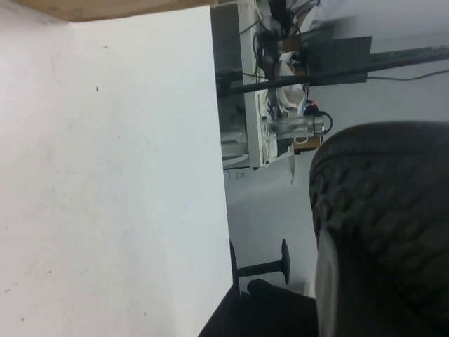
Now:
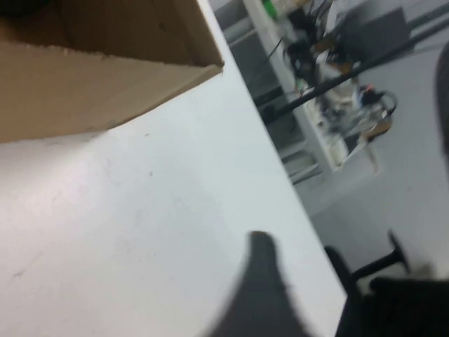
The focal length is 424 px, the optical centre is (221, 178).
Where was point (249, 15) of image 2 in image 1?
out of view
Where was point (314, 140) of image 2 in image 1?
[254, 130]
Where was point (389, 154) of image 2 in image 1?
[308, 169]
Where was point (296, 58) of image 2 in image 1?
[263, 47]
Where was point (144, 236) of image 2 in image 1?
[72, 150]
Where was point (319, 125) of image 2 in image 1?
[262, 118]
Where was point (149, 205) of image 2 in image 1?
[86, 120]
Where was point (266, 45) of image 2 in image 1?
[242, 21]
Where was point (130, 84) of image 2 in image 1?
out of view
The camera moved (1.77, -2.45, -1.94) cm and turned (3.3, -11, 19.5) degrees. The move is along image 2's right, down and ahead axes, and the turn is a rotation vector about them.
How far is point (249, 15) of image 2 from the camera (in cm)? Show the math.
In image 1: out of view, so can't triangulate
Depth ≈ 122.9 cm
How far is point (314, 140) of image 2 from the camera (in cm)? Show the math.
In image 1: (254, 130)
Lens distortion: small
With the camera's turn undone = (254, 130) rotated by (-3.3, 11, -19.5) degrees = (322, 131)
Disparity in y = 131 − 140 = -9 px, too small to triangulate
Depth ≈ 118.2 cm
